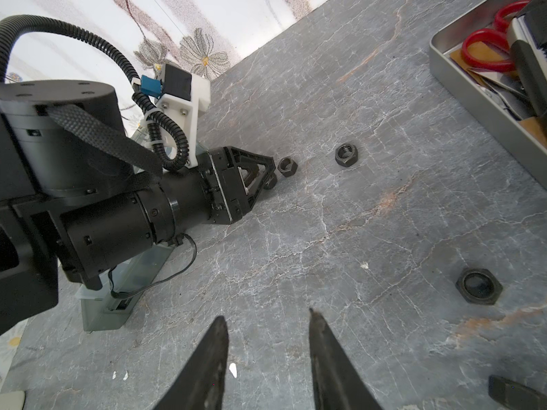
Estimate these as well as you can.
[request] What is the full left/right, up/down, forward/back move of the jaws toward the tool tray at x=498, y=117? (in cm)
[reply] 16.9 right; 6.0 up; 11.0 forward
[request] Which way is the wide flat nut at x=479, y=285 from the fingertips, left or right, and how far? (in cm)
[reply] 14.4 right
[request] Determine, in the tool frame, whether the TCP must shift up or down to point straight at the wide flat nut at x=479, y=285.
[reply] down
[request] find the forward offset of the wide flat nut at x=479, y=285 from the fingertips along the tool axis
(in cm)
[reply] 5.1
